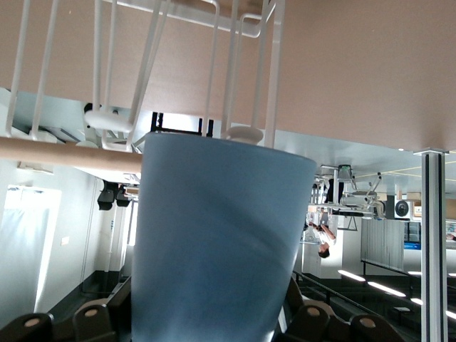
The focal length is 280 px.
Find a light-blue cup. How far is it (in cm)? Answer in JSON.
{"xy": [217, 242], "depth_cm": 9.3}
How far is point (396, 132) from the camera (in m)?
0.58
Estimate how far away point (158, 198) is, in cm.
9.7
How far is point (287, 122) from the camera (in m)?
0.58
